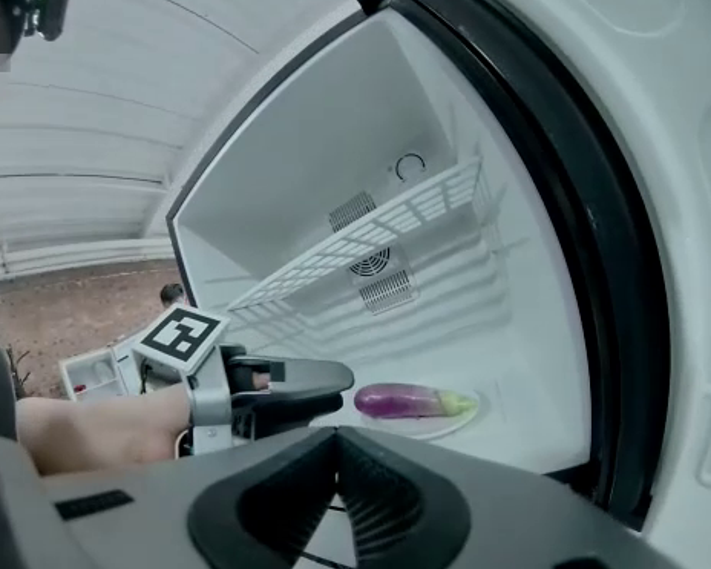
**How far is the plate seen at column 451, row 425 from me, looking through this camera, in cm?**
23.7

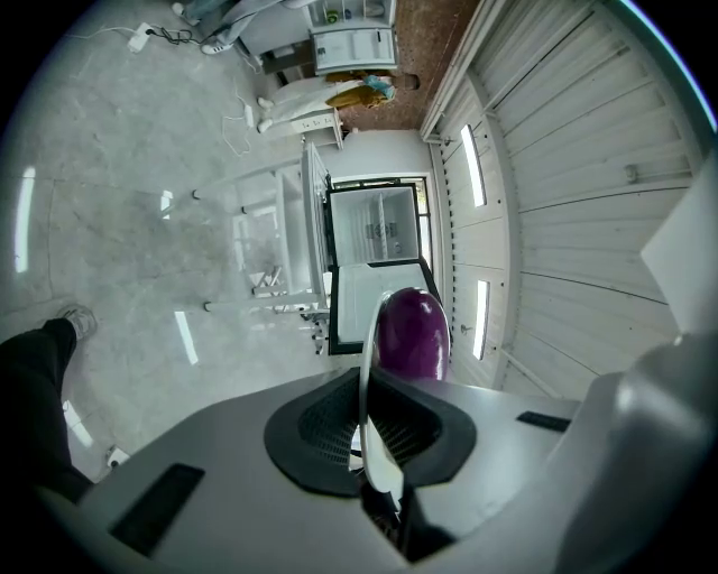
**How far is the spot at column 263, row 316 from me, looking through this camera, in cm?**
140.9

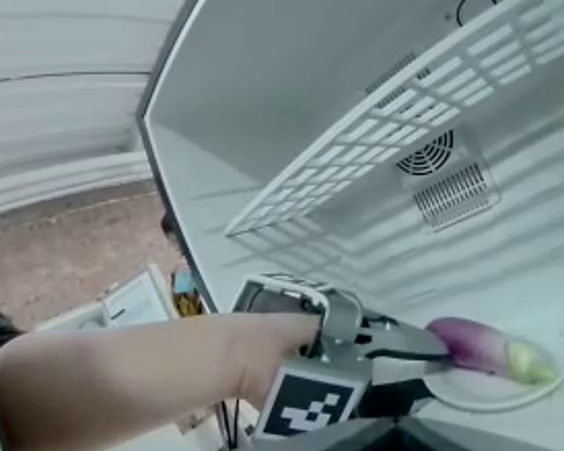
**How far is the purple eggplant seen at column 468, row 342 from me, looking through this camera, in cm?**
22.0

